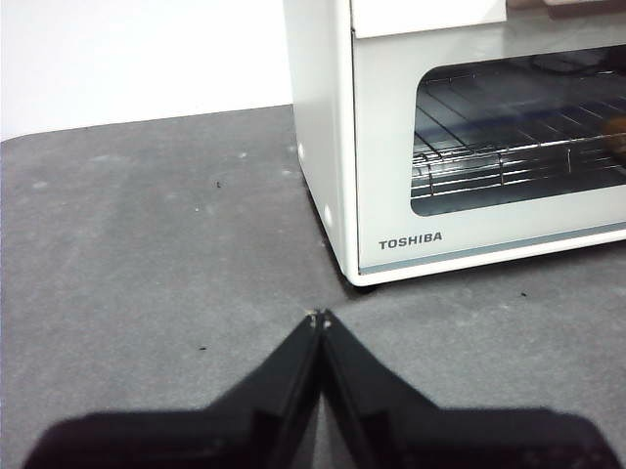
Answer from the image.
Question: When you look at this photo, can you tell me which of the two, pixel column 116, row 163 or pixel column 254, row 16, is positioned farther away from the camera that took it?
Answer: pixel column 254, row 16

Question: From the camera's point of view, is pixel column 350, row 277 or pixel column 15, row 40 farther away?
Answer: pixel column 15, row 40

Question: Pixel column 319, row 244 and pixel column 21, row 80: which is further from the camera?
Answer: pixel column 21, row 80

Question: How far from pixel column 15, row 40 is pixel column 116, row 163? In inches, please. No need to be exact.
Answer: 10 inches

Question: For this image, determine the depth of pixel column 17, row 166. In inches, please. No need to be exact.
Answer: 22 inches

